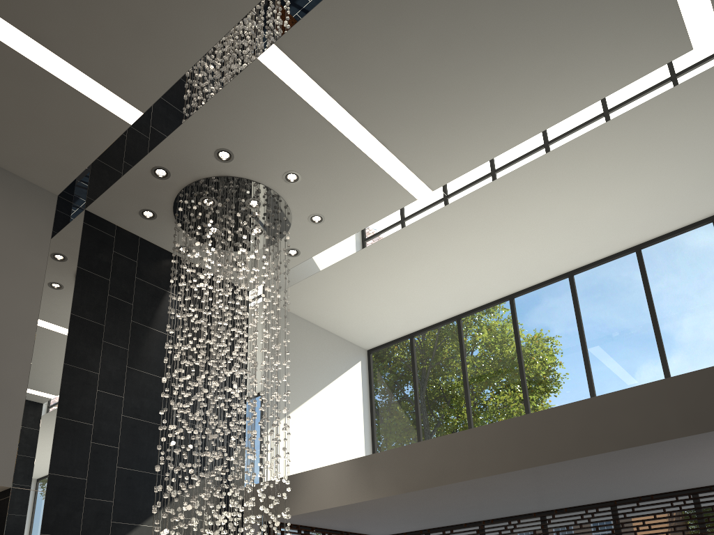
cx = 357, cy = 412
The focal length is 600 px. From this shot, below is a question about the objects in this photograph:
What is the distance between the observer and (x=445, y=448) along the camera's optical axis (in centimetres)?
598

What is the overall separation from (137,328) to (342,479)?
285cm

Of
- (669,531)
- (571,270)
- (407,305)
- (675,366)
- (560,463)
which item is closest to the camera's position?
(560,463)

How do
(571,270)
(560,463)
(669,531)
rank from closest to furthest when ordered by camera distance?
(560,463)
(669,531)
(571,270)

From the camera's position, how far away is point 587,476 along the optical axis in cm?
578

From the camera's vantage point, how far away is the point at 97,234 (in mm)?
6607

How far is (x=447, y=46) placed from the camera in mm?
4886

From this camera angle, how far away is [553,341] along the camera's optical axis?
8043 mm

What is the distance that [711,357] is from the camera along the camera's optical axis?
6.76m

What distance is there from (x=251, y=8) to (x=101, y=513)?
180 inches

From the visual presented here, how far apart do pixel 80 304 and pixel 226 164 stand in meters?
2.08

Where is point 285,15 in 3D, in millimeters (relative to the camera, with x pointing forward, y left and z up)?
(4588, 545, 3026)

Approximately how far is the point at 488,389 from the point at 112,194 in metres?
5.33

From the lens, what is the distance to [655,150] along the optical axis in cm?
607

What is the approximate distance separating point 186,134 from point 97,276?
186 centimetres

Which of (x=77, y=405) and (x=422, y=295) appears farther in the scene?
(x=422, y=295)

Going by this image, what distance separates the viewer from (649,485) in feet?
20.5

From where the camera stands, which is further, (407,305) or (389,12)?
(407,305)

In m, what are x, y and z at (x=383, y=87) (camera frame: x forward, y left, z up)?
(5.23, -0.23, 2.82)

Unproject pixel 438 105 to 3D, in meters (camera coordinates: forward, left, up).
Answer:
(5.44, -0.73, 2.77)

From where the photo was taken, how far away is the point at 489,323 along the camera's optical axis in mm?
8769

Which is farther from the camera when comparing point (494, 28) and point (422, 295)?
point (422, 295)

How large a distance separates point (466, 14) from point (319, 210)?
2.57 m
